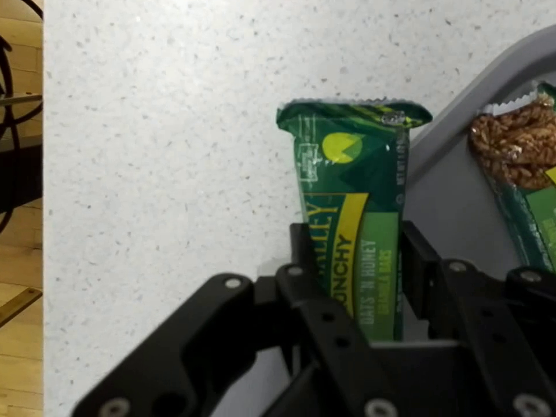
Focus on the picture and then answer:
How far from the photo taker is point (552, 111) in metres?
0.18

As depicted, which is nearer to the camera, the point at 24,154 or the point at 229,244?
the point at 229,244

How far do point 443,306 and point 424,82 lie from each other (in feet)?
0.41

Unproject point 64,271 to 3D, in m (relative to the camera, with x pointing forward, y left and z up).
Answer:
(0.233, 0.118, -0.035)

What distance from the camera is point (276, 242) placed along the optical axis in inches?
8.87

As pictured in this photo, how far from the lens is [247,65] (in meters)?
0.20

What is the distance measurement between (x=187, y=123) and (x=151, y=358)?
142 millimetres

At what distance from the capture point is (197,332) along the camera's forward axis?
0.10m

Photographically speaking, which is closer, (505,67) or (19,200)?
(505,67)

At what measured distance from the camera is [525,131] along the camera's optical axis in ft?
0.60

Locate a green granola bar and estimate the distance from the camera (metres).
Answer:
(358, 168), 0.145 metres

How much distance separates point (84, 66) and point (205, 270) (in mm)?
120

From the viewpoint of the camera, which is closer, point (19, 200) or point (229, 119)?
point (229, 119)

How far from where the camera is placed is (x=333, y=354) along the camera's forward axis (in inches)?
3.31

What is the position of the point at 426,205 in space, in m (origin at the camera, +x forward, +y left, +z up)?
(0.215, -0.075, 0.002)

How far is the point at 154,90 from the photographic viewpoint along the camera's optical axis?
0.21 metres

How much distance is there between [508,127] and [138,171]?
176 mm

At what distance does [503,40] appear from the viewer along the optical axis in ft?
0.64
